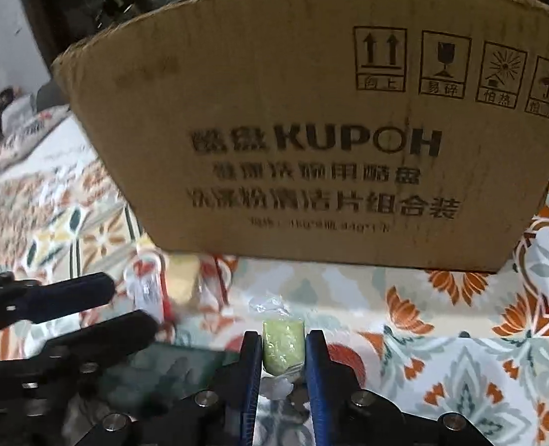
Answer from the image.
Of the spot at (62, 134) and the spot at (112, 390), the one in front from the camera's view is the spot at (112, 390).
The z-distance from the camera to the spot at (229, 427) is 6.2 cm.
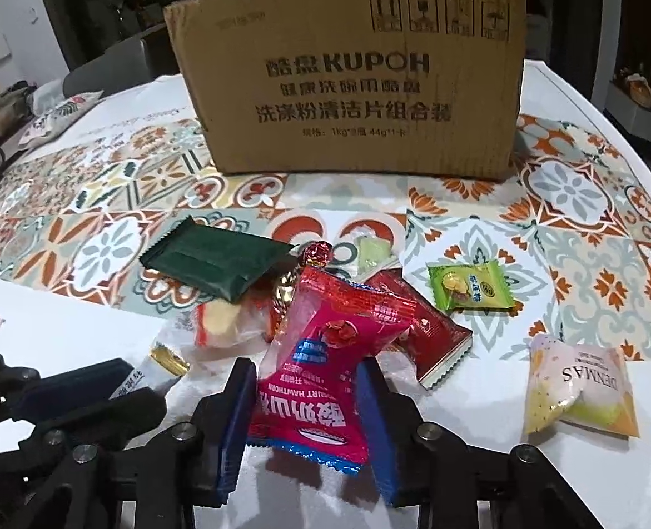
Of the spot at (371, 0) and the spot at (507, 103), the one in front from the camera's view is the spot at (371, 0).
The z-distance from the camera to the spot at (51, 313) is 20.2 cm.
